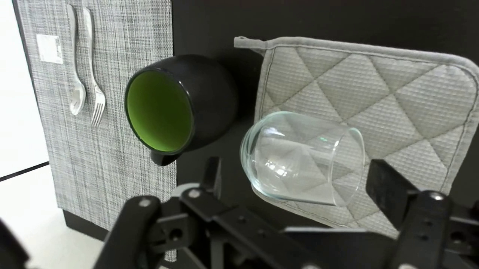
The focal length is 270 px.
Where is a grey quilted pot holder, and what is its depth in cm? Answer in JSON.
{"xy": [399, 92], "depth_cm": 26.1}
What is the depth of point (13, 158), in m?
0.882
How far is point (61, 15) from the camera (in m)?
0.436
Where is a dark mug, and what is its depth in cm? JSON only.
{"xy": [182, 92], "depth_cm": 24.9}
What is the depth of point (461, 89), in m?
0.238
